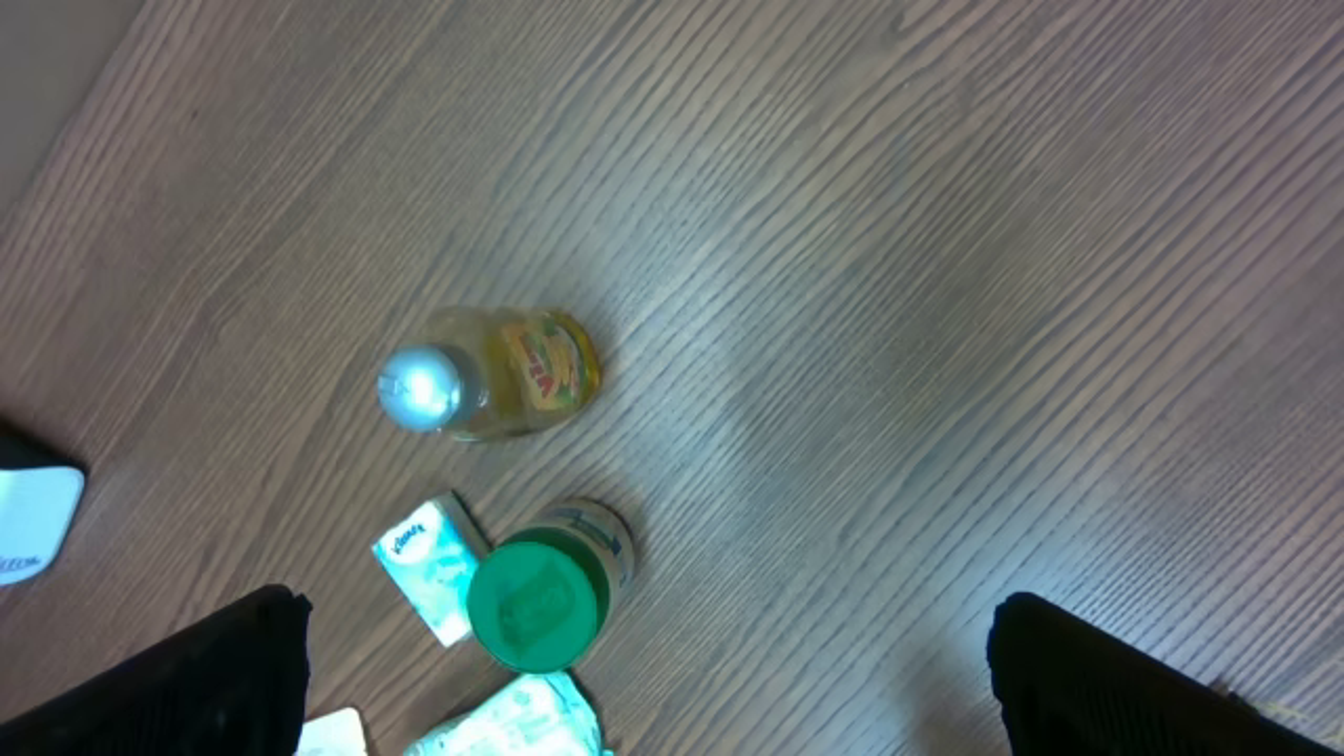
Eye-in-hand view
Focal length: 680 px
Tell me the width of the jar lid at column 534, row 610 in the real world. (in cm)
6.4 centimeters
